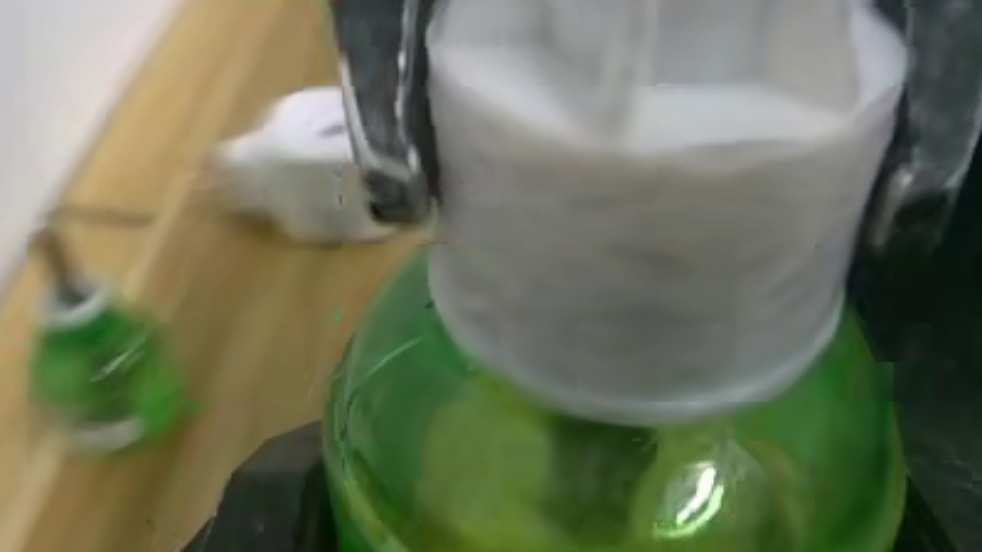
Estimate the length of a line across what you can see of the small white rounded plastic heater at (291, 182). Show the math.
Actual size: about 5.1 cm
Edge pixels: (266, 109), (312, 241)
Size in pixels = sqrt((312 - 266)^2 + (241 - 109)^2) = 140 px
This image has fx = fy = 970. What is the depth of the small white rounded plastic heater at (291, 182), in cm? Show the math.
Distance from the camera = focal length * actual size / size in pixels = 970 * 5.1 / 140 = 35.3 cm
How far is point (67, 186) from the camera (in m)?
0.403
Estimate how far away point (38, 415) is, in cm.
31.7
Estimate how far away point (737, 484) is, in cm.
6.1
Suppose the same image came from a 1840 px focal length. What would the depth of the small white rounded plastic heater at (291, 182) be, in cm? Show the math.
Distance from the camera = focal length * actual size / size in pixels = 1840 * 5.1 / 140 = 67.0 cm
